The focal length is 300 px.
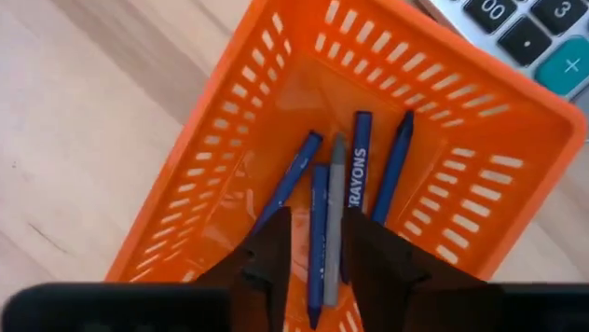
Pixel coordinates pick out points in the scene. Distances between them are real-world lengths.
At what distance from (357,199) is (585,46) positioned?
119 mm

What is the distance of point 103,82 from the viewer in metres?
0.153

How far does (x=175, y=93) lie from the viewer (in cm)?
15.3

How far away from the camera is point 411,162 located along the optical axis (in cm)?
15.2

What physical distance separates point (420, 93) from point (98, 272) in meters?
0.189

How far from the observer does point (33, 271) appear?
0.164 m

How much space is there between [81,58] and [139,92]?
0.034 metres

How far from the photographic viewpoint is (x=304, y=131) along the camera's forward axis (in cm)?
15.2

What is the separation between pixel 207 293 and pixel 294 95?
0.412ft

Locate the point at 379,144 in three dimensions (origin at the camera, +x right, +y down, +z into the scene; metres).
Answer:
(0.043, -0.011, 0.152)

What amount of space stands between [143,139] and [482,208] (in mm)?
158

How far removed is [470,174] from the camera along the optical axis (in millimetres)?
130

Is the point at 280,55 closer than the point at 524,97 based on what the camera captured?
No

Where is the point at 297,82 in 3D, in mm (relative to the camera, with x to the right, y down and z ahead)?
(2, -41, 149)

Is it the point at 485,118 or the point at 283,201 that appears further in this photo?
the point at 283,201

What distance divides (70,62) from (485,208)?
7.97 inches

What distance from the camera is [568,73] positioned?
0.135m

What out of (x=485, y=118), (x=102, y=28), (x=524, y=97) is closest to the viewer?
(x=524, y=97)

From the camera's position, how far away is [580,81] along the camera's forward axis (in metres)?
0.135

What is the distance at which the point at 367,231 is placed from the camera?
0.084 m

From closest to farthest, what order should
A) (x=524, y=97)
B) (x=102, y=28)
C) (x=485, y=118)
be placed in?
(x=524, y=97)
(x=485, y=118)
(x=102, y=28)

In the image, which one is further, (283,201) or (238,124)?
(283,201)

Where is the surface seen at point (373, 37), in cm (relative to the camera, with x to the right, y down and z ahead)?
(2.9, -4.8, 11.3)
